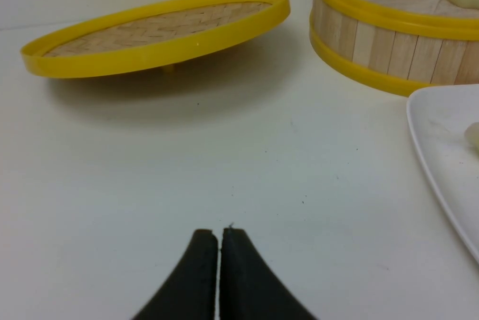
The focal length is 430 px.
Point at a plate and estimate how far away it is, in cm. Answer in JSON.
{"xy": [149, 49], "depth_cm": 30.0}
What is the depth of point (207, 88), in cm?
41.0
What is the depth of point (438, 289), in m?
0.238
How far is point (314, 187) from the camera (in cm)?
30.3
